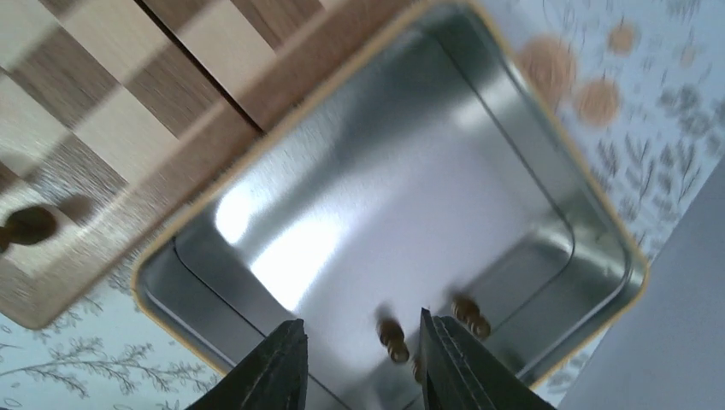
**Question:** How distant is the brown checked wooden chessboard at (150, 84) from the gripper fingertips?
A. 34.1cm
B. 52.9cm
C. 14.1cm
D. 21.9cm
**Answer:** C. 14.1cm

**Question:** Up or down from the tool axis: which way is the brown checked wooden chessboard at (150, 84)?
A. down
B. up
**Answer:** B. up

